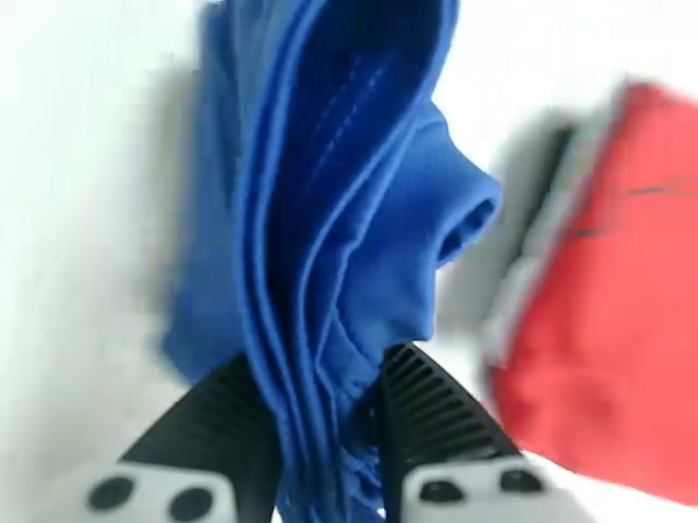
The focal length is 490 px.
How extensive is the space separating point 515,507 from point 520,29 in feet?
0.74

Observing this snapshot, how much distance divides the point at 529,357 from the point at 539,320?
0.048ft

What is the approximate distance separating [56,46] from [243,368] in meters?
0.21

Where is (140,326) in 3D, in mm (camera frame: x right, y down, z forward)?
(-108, 32, 242)

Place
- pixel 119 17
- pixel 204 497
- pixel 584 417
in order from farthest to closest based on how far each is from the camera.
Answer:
1. pixel 119 17
2. pixel 584 417
3. pixel 204 497

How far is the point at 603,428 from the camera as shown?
7.13 inches

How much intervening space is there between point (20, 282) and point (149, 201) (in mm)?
74

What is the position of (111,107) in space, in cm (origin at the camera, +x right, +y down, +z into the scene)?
(-11.7, -7.3, 23.2)

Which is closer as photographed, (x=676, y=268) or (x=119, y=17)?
(x=676, y=268)

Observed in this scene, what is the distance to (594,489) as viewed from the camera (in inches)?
10.00

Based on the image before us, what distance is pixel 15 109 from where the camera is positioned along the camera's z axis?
0.23 m

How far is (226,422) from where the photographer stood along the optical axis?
0.306ft

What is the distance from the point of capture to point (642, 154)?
0.18 metres

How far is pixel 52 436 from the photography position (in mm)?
244

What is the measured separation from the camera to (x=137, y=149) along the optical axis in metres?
0.23

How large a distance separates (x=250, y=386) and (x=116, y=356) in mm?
169

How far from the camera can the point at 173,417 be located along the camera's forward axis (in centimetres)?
9.2

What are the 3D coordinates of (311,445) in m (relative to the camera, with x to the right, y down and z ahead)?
(-0.011, 0.040, 0.106)

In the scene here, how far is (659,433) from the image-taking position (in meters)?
0.18

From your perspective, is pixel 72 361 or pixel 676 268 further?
pixel 72 361

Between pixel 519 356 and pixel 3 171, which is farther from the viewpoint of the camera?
pixel 3 171

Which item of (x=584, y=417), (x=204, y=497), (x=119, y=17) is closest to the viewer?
(x=204, y=497)

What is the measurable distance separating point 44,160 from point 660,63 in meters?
0.30
